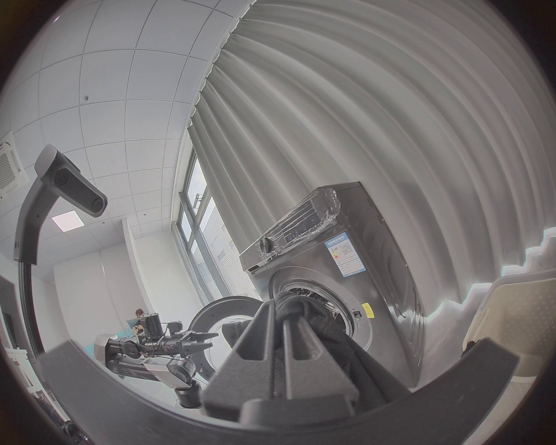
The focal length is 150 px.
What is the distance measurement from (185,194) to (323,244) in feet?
11.183

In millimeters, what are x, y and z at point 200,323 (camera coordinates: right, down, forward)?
(-330, 427, 516)

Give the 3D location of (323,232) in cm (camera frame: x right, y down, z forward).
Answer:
(11.9, 2.6, 38.7)

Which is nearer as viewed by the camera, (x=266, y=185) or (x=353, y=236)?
(x=353, y=236)

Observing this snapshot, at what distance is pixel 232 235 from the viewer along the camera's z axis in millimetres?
1486

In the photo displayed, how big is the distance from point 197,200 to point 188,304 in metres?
2.556

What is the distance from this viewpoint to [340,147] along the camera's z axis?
66.6cm

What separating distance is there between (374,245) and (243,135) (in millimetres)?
1224

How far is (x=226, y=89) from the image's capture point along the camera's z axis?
1.145 m

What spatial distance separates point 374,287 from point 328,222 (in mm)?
206

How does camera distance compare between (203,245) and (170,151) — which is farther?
(203,245)

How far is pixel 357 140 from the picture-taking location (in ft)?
2.125

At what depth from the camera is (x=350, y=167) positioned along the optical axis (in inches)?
26.06

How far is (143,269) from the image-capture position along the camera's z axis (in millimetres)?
2740

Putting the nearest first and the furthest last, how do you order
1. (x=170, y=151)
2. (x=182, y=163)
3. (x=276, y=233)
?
(x=276, y=233)
(x=170, y=151)
(x=182, y=163)

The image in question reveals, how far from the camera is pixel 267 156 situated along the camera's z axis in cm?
102.8

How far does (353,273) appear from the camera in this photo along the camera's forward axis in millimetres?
352

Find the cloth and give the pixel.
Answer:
[330,336]
